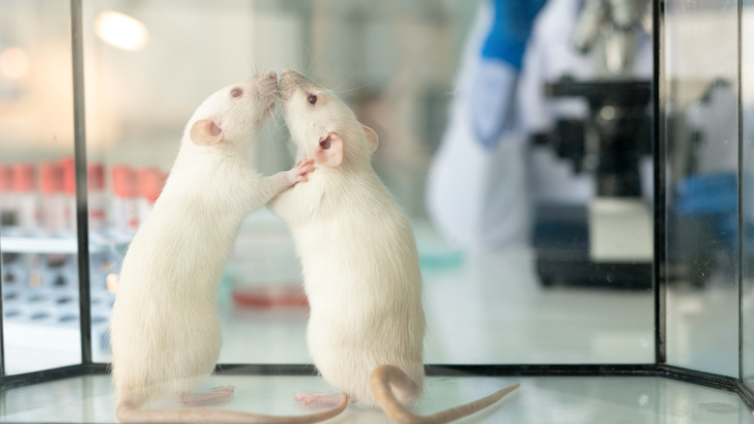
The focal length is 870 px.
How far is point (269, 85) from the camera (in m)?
0.620
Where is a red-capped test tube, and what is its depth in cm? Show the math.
Location: (52, 197)
Opposite edges: (49, 162), (55, 234)
Size in pixels = √((55 − 49)² + (234 − 162)²) = 72 px
True size ≈ 6.0 cm
Depth = focal length × true size ÷ size in pixels = 870 × 6.0 ÷ 72 = 72.5 cm
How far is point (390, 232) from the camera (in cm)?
60.3
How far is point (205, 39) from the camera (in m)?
0.715
